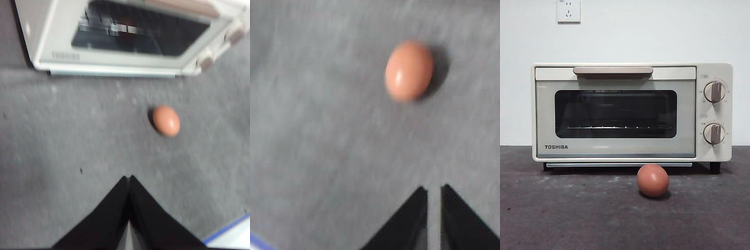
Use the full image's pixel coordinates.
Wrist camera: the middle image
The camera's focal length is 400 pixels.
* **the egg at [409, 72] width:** 4.4 cm
